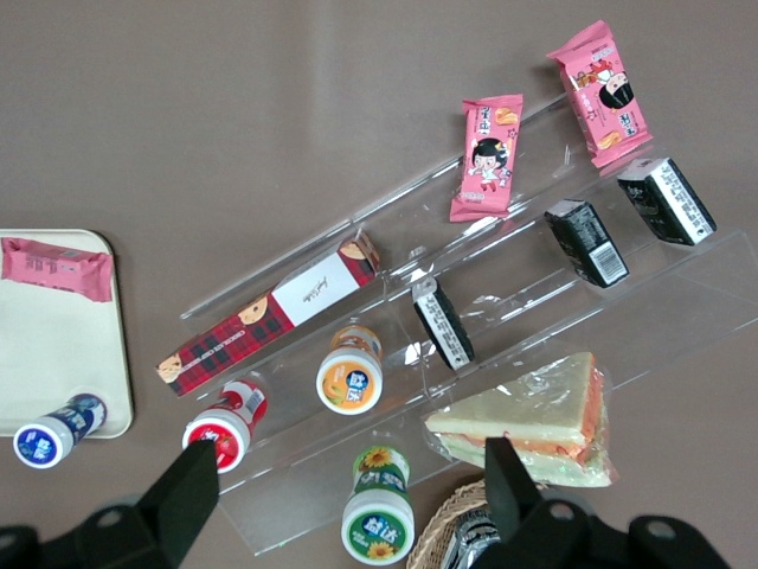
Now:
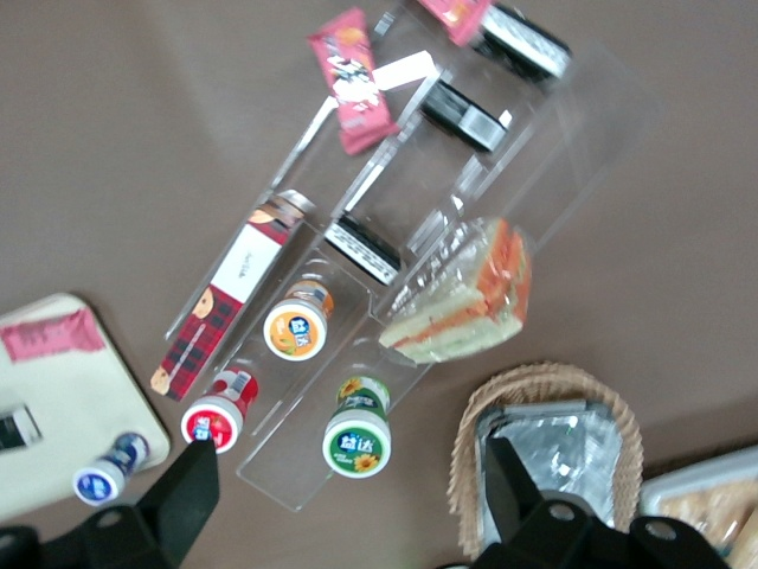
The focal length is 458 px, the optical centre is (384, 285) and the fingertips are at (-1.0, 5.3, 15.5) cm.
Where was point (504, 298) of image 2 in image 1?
[592, 446]
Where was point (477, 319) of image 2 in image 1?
[562, 457]
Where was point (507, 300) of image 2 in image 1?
[595, 450]
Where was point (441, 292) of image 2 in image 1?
[528, 411]
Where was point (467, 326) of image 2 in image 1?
[545, 457]
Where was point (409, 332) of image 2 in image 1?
[471, 432]
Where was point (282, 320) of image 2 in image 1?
[343, 368]
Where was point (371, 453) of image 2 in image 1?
[391, 543]
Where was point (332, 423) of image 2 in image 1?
[362, 498]
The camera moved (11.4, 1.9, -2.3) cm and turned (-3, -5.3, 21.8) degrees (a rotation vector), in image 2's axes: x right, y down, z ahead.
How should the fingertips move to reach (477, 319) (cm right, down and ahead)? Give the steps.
Same point in image 1: (562, 457)
Lens distortion: small
With the camera's turn undone = (562, 457) rotated by (3, 5.3, -21.8) degrees = (658, 350)
Parallax in x = 658 - 477 = 181 px
Pixels from centre = 658 - 384 = 274 px
Depth = (focal length * move right - pixels from centre * move ahead) / parallax = (458 * 11.4 - 274 * (-2.3)) / 181 = (5221.2 - (-630.2)) / 181 = 5851.4 / 181 = 32.3 cm
Right of the camera = (x - centre x) * depth / focal length = (477 - 384) * 32.3 / 458 = 6.6 cm
Down from the camera = (y - centre y) * depth / focal length = (319 - 285) * 32.3 / 458 = 2.4 cm
Offset = (right, down, depth) - fingertips = (6.6, 2.4, 32.3) - (-1.0, 5.3, 15.5) = (7.6, -2.9, 16.8) cm
Would closing now pinch that exact spot? no
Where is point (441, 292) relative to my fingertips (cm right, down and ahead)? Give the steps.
Same point in image 1: (528, 411)
Lens distortion: small
With the camera's turn undone = (528, 411) rotated by (3, 5.3, -21.8) degrees = (607, 318)
Parallax in x = 607 - 441 = 166 px
Pixels from centre = 607 - 384 = 223 px
Depth = (focal length * move right - pixels from centre * move ahead) / parallax = (458 * 11.4 - 223 * (-2.3)) / 166 = (5221.2 - (-512.9)) / 166 = 5734.1 / 166 = 34.5 cm
Right of the camera = (x - centre x) * depth / focal length = (441 - 384) * 34.5 / 458 = 4.3 cm
Down from the camera = (y - centre y) * depth / focal length = (292 - 285) * 34.5 / 458 = 0.5 cm
Offset = (right, down, depth) - fingertips = (4.3, 0.5, 34.5) - (-1.0, 5.3, 15.5) = (5.3, -4.8, 19.0) cm
Would closing now pinch that exact spot? no
